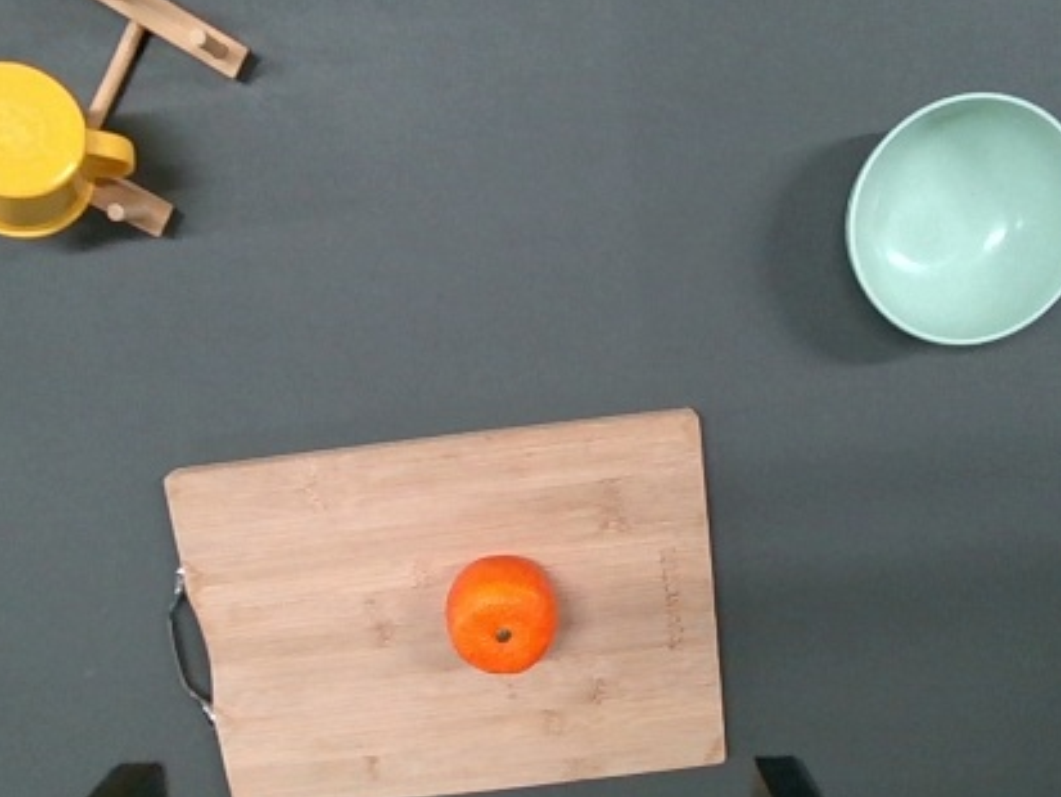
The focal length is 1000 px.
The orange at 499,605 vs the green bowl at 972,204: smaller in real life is the orange.
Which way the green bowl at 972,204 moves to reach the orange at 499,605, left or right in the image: left.
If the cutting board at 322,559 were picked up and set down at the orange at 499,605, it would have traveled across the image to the right.
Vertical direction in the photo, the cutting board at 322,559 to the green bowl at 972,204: up.
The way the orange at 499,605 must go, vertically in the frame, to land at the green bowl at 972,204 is up.
